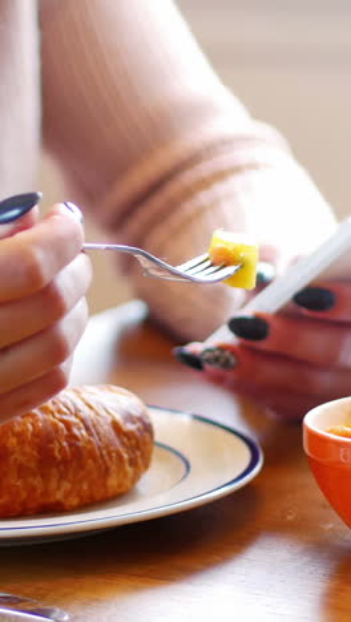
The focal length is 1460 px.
Between the yellow fruit chunk at (235, 255) and the surface at (282, 449), how much farther out is the latter? No need to be exact. Write numbers in words.

thirteen centimetres

From where this photo was taken, how far away is the silver fork at (174, 273)? No need to be exact. Write numbers in words.

seventy-eight centimetres

How distant is the silver fork at (174, 273) from the yellow fruit chunk at (235, 255)? No need to be exact. Write numbers in words.

ten centimetres

Tell me the distance from the camera to the surface at (326, 258). No need to be exact. Write numbers in words.

ninety-seven centimetres

please estimate depth for the surface at (104, 493)
No need to be exact. Write numbers in words.

ninety centimetres

